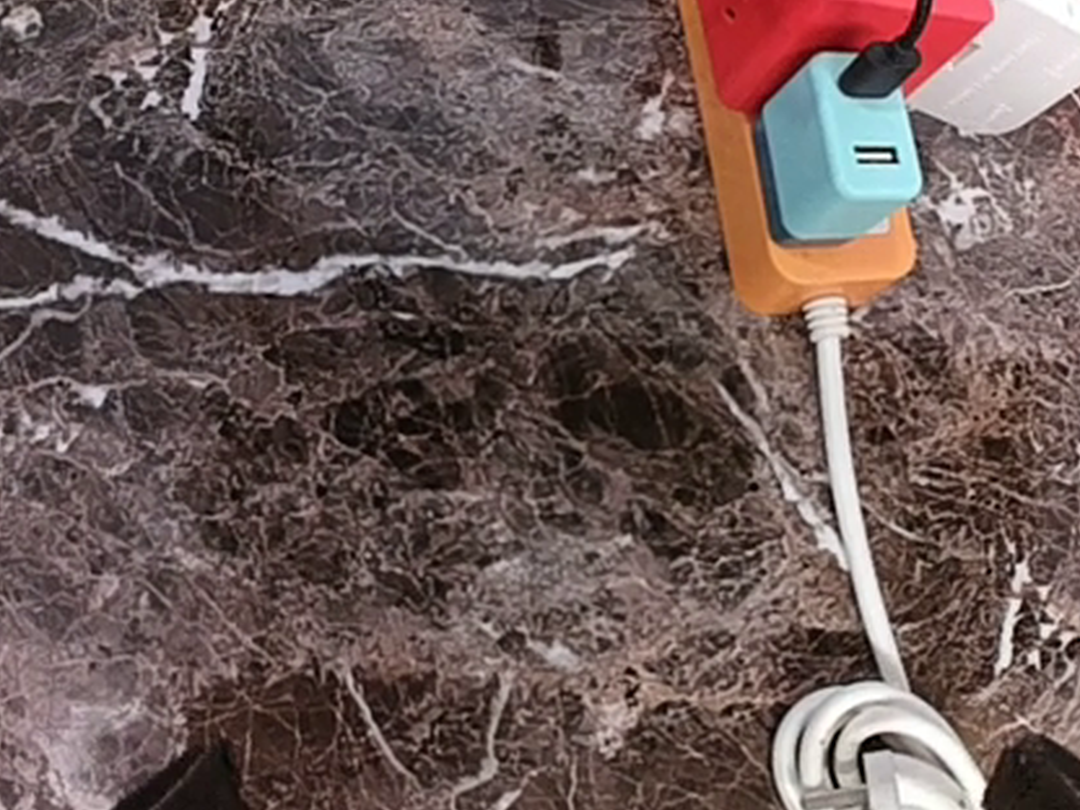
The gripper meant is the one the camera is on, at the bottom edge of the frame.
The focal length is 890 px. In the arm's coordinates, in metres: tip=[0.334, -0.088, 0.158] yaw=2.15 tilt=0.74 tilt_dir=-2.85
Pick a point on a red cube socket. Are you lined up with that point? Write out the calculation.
Red cube socket: pixel (772, 9)
Going straight down, the gripper lands at: (494, 682)
Offset right in the image ≈ 0.058 m
Offset up in the image ≈ 0.165 m
Image right, in the arm's axes = (cos(yaw), sin(yaw)) = (cos(2.15), sin(2.15)) = (-0.547, 0.837)
Image up, in the arm's axes = (-sin(yaw), cos(yaw)) = (-0.837, -0.547)
Move = offset right · image right + offset up · image up = 0.058 · (-0.547, 0.837) + 0.165 · (-0.837, -0.547) = (-0.170, -0.042) m
Target = tip + move = (0.334, -0.088) + (-0.170, -0.042) = (0.164, -0.130) m
Distance to move = √((-0.170)² + (-0.042)²) = 0.175 m
Lined up (within 0.02 m)? 0.175 ≥ 0.02, so no
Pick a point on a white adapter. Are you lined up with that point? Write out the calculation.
White adapter: pixel (1037, 53)
Going straight down, the gripper lands at: (494, 682)
Offset right in the image ≈ 0.151 m
Offset up in the image ≈ 0.176 m
Image right, in the arm's axes = (cos(yaw), sin(yaw)) = (cos(2.15), sin(2.15)) = (-0.547, 0.837)
Image up, in the arm's axes = (-sin(yaw), cos(yaw)) = (-0.837, -0.547)
Move = offset right · image right + offset up · image up = 0.151 · (-0.547, 0.837) + 0.176 · (-0.837, -0.547) = (-0.230, 0.030) m
Target = tip + move = (0.334, -0.088) + (-0.230, 0.030) = (0.104, -0.058) m
Distance to move = √((-0.230)² + 0.030²) = 0.232 m
Lined up (within 0.02 m)? 0.232 ≥ 0.02, so no
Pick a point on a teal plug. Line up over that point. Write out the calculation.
Teal plug: pixel (834, 151)
Going straight down, the gripper lands at: (494, 682)
Offset right in the image ≈ 0.070 m
Offset up in the image ≈ 0.126 m
Image right, in the arm's axes = (cos(yaw), sin(yaw)) = (cos(2.15), sin(2.15)) = (-0.547, 0.837)
Image up, in the arm's axes = (-sin(yaw), cos(yaw)) = (-0.837, -0.547)
Move = offset right · image right + offset up · image up = 0.070 · (-0.547, 0.837) + 0.126 · (-0.837, -0.547) = (-0.144, -0.010) m
Target = tip + move = (0.334, -0.088) + (-0.144, -0.010) = (0.190, -0.098) m
Distance to move = √((-0.144)² + (-0.010)²) = 0.144 m
Lined up before moving (within 0.02 m)? 0.144 ≥ 0.02, so no
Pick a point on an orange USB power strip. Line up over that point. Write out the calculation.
Orange USB power strip: pixel (777, 279)
Going straight down, the gripper lands at: (494, 682)
Offset right in the image ≈ 0.075 m
Offset up in the image ≈ 0.111 m
Image right, in the arm's axes = (cos(yaw), sin(yaw)) = (cos(2.15), sin(2.15)) = (-0.547, 0.837)
Image up, in the arm's axes = (-sin(yaw), cos(yaw)) = (-0.837, -0.547)
Move = offset right · image right + offset up · image up = 0.075 · (-0.547, 0.837) + 0.111 · (-0.837, -0.547) = (-0.134, 0.002) m
Target = tip + move = (0.334, -0.088) + (-0.134, 0.002) = (0.200, -0.086) m
Distance to move = √((-0.134)² + 0.002²) = 0.134 m
Lined up before moving (within 0.02 m)? 0.134 ≥ 0.02, so no
